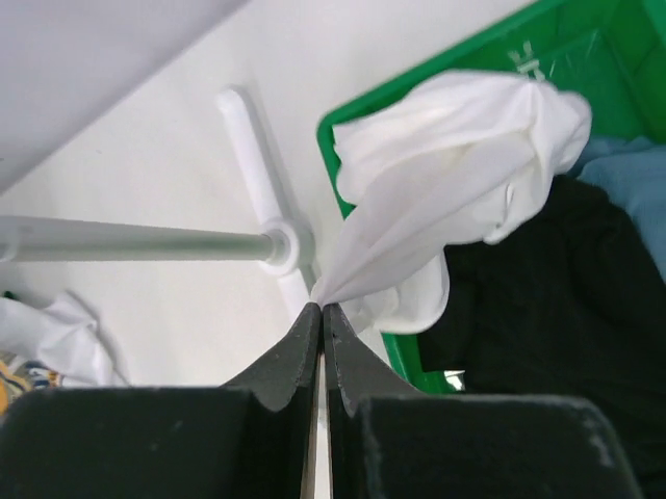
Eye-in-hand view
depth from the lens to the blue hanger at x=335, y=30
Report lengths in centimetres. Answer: Can't see any blue hanger.
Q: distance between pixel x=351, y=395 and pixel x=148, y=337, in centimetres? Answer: 50.3 cm.
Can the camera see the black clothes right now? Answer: Yep.
